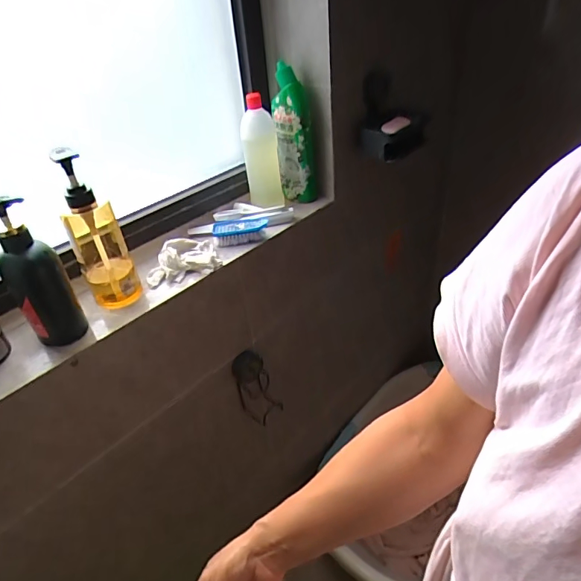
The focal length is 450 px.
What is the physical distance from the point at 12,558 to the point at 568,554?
70.9 cm

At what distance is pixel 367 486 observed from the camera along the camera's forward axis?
0.400 metres

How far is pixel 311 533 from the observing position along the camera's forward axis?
433 millimetres

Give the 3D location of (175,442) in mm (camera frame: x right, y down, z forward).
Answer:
(-217, 287, 850)

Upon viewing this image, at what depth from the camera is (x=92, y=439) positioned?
2.118 ft

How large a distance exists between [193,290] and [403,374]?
96.5 cm

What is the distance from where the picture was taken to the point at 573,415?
8.36 inches

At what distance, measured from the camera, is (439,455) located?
1.224ft

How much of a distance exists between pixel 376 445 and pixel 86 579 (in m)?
0.678

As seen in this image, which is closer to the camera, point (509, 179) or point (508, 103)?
point (508, 103)

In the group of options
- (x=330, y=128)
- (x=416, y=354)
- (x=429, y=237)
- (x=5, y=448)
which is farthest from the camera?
(x=416, y=354)

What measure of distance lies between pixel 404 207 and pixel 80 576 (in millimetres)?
1006

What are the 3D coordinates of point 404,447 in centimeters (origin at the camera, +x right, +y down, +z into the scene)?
(9.8, 13.5, 38.8)

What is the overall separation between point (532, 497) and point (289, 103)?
717 mm

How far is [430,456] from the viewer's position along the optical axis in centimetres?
37.8

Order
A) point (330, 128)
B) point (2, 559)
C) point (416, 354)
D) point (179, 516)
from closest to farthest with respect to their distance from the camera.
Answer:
point (2, 559) → point (330, 128) → point (179, 516) → point (416, 354)

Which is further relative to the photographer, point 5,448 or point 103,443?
point 103,443

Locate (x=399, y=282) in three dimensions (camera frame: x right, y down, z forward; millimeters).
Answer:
(299, -21, 1236)

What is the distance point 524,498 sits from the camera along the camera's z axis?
0.243m

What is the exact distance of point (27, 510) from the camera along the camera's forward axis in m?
0.612

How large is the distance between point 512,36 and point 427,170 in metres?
0.379

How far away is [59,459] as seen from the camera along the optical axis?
2.026ft

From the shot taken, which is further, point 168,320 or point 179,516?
point 179,516
